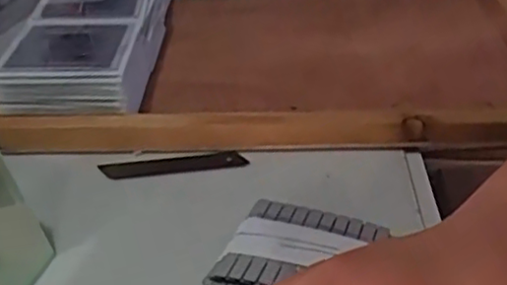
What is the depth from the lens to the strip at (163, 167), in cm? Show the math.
Opposite edges: (102, 173), (244, 157)
Physical size parallel to the image plane ≈ 10.2 cm
Size in pixels = sqrt((244 - 102)^2 + (173 - 157)^2) = 143 px
Focal length ≈ 670 px
Depth = focal length * physical size / size in pixels = 670 * 10.2 / 143 = 47.8 cm
